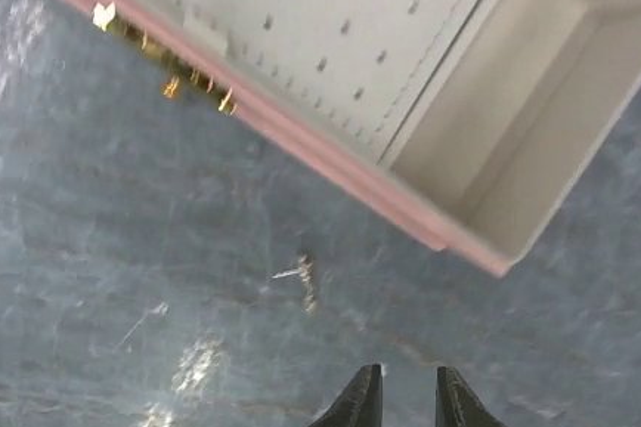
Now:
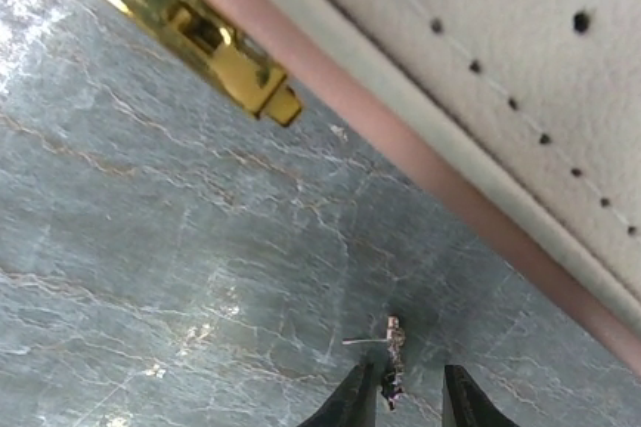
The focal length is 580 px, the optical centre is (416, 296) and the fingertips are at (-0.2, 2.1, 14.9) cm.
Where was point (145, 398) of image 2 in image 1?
[155, 329]
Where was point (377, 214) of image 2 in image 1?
[281, 195]
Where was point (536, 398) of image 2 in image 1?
[402, 303]
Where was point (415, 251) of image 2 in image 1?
[308, 214]
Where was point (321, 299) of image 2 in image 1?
[256, 250]
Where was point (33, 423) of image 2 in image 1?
[86, 354]
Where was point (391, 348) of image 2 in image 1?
[303, 277]
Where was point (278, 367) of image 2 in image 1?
[236, 298]
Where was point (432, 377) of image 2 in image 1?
[334, 294]
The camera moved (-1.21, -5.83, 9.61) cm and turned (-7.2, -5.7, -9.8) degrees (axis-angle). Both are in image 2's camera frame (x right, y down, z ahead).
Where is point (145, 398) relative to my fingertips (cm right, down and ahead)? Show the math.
Match in image 1: (155, 329)
Lens distortion: small
Without the rotation = (155, 329) rotated by (7.2, 5.7, 9.8) degrees = (225, 218)
Shift in y = 218 - 398 = -180 px
Pixels from centre = 218 - 296 = -78 px
Depth = (focal length * move down - pixels from centre * move ahead) / shift = (580 * (-5.83) - (-78) * 9.61) / (-180) = (-3381.4 - (-749.58)) / (-180) = -2631.82 / (-180) = 14.6 cm
Right of the camera = (x - centre x) * depth / focal length = (145 - 416) * 14.6 / 580 = -6.8 cm
Down from the camera = (y - centre y) * depth / focal length = (398 - 296) * 14.6 / 580 = 2.6 cm
Offset = (right, down, depth) - fingertips = (-6.8, 2.6, 14.6) - (-0.2, 2.1, 14.9) = (-6.6, 0.5, -0.3) cm
Would closing now pinch that exact spot? no
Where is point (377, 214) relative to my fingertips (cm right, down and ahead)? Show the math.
Match in image 1: (281, 195)
Lens distortion: small
Without the rotation = (281, 195) rotated by (7.2, 5.7, 9.8) degrees = (363, 103)
Shift in y = 103 - 214 = -111 px
Pixels from centre = 103 - 296 = -193 px
Depth = (focal length * move down - pixels from centre * move ahead) / shift = (580 * (-5.83) - (-193) * 9.61) / (-111) = (-3381.4 - (-1854.73)) / (-111) = -1526.67 / (-111) = 13.8 cm
Right of the camera = (x - centre x) * depth / focal length = (377 - 416) * 13.8 / 580 = -0.9 cm
Down from the camera = (y - centre y) * depth / focal length = (214 - 296) * 13.8 / 580 = -2.0 cm
Offset = (right, down, depth) - fingertips = (-0.9, -2.0, 13.8) - (-0.2, 2.1, 14.9) = (-0.7, -4.1, -1.1) cm
Would closing now pinch that exact spot? no
